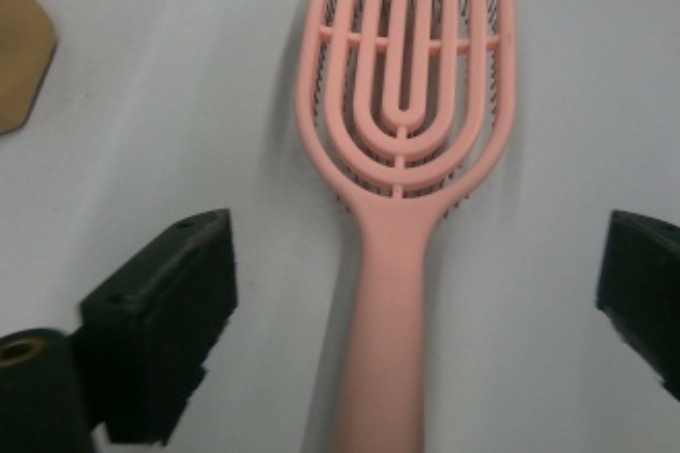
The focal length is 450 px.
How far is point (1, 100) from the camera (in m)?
0.159
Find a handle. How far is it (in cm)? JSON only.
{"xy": [379, 414], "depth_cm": 12.3}
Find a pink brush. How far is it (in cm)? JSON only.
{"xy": [406, 85], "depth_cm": 15.5}
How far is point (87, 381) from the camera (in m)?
0.062
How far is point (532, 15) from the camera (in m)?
0.202
